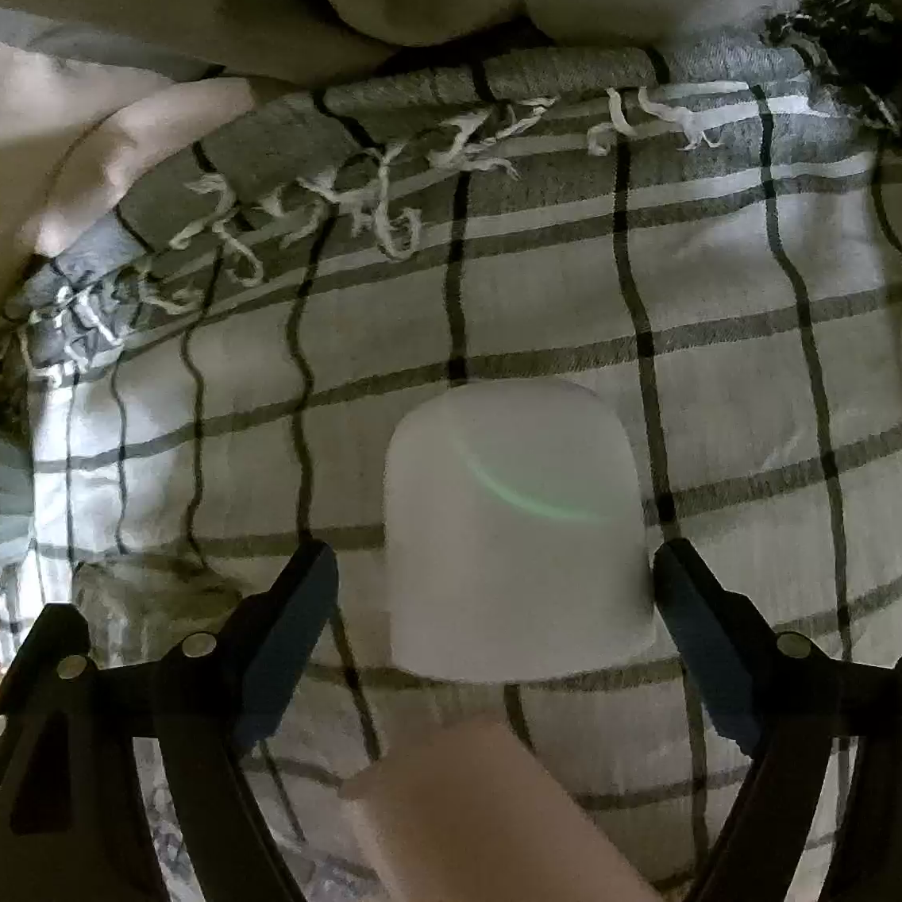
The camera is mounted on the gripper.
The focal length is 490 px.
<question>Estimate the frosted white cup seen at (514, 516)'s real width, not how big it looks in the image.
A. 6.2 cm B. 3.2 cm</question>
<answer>A. 6.2 cm</answer>
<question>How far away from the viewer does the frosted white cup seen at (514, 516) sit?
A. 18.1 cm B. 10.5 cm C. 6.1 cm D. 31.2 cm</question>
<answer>B. 10.5 cm</answer>
